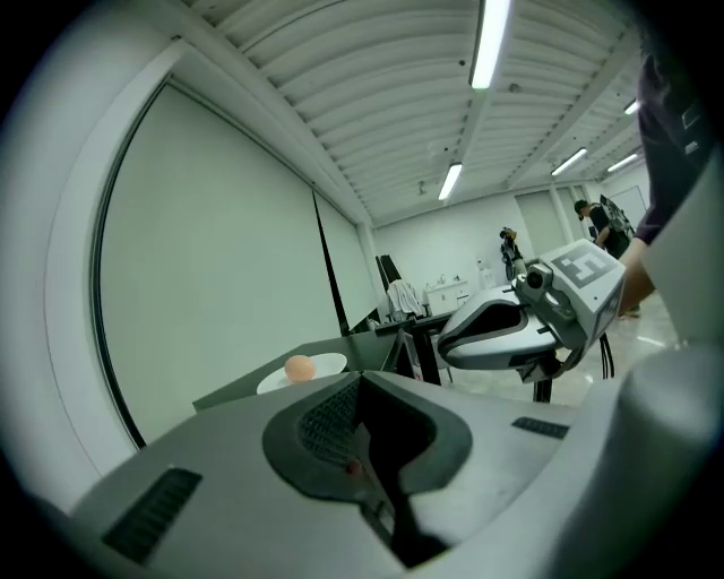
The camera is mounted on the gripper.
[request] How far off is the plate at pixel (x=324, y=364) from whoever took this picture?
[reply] 292 millimetres
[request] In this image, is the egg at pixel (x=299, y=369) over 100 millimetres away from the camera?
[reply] yes
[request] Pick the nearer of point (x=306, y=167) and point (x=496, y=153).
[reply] point (x=306, y=167)
